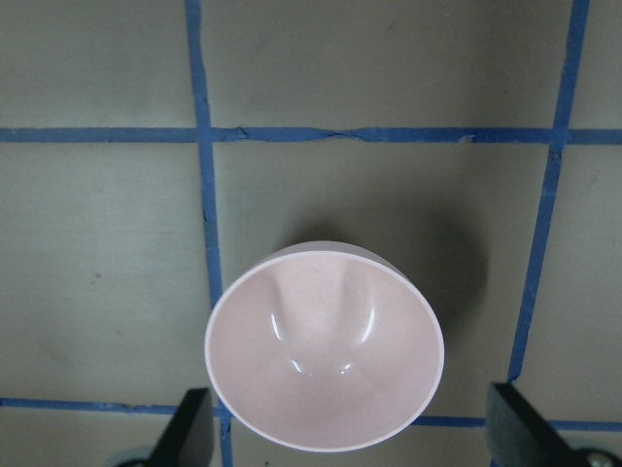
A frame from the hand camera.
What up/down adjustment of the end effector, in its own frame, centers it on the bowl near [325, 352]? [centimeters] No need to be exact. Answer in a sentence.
In the tool frame, the vertical correction needed to align with the bowl near [325, 352] is 5 centimeters down.
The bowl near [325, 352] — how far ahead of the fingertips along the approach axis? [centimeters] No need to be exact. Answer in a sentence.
In the pointing direction, the distance still to close between the jaws and the bowl near [325, 352] is 19 centimeters.
